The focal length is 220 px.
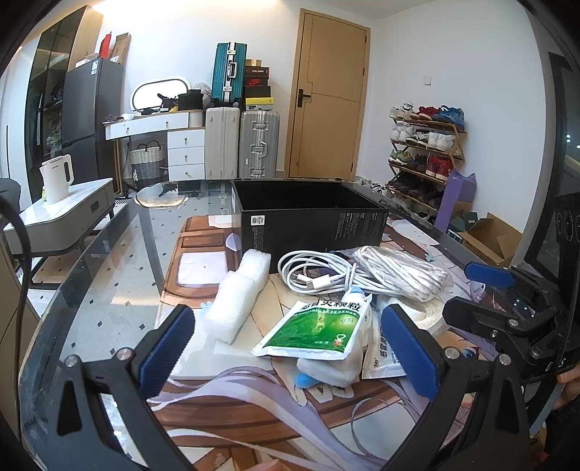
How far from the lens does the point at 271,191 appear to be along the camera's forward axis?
0.316 m

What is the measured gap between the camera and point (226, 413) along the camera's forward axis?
105 mm

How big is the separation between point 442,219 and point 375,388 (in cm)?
153.8

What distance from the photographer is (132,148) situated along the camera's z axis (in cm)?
175.1

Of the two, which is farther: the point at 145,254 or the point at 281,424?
the point at 145,254

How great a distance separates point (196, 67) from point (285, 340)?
8.181 feet

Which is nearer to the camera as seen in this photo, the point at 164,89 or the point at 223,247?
the point at 223,247

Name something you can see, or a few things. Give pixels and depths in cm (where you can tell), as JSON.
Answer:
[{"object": "open black cardboard box", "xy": [312, 225], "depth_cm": 22.7}, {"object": "white-and-blue plush toy", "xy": [332, 366], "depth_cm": 12.1}, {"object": "green foil sachet", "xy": [315, 332], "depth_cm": 13.8}, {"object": "white charging cable", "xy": [315, 274]}, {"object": "white foam roll", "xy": [239, 297], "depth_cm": 16.2}]

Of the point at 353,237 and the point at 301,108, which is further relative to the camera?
the point at 301,108

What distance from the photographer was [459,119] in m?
1.057

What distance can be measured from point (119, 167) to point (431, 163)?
2.800 metres

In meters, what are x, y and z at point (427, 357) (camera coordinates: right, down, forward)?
(0.050, 0.042, 0.061)

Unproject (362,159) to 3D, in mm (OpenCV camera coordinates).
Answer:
(919, -1022, 2546)

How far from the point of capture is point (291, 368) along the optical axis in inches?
5.62

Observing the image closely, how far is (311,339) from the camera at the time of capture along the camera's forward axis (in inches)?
5.24

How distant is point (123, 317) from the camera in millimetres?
157

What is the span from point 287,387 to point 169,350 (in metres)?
0.092

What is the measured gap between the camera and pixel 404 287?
162 mm
